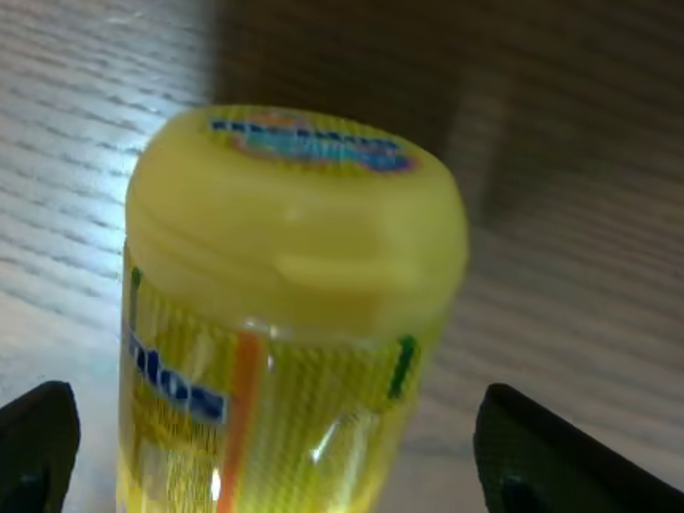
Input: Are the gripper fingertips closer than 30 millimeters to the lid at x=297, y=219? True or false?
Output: false
